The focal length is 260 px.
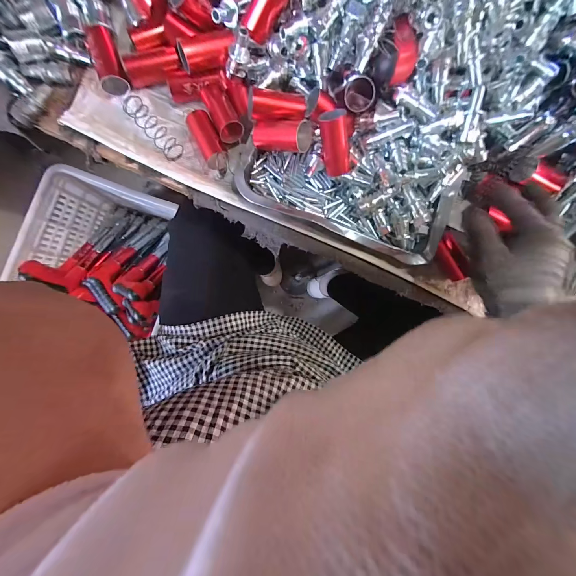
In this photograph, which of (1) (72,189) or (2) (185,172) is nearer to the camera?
(2) (185,172)

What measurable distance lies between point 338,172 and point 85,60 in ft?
1.090

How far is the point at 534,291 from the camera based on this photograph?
0.243 metres

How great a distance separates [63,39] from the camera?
1.005 ft

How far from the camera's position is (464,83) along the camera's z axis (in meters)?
0.289

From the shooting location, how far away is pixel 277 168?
0.324m

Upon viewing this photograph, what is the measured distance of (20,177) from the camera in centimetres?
86.1

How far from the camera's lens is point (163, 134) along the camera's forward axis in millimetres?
318

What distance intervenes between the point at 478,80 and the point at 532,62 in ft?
0.250

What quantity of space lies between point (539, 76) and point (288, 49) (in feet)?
0.930

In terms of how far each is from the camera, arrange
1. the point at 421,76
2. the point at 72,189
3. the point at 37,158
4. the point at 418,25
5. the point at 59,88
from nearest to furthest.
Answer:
the point at 418,25 → the point at 421,76 → the point at 59,88 → the point at 72,189 → the point at 37,158

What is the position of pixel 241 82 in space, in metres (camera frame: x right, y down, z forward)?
(-0.055, -0.243, 0.312)

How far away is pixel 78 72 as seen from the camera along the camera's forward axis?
1.035 ft

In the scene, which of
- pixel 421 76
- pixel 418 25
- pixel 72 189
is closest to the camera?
pixel 418 25

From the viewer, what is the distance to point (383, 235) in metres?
0.331

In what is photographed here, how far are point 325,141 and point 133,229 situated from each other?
74.5cm

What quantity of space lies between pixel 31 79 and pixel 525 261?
1.841ft

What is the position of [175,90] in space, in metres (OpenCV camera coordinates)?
(-0.131, -0.230, 0.307)

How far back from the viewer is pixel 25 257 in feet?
2.055

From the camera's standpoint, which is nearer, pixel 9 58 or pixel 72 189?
pixel 9 58

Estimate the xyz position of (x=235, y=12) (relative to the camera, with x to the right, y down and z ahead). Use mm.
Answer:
(-58, -302, 290)

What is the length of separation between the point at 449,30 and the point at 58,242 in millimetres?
905

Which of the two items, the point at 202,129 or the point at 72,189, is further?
the point at 72,189
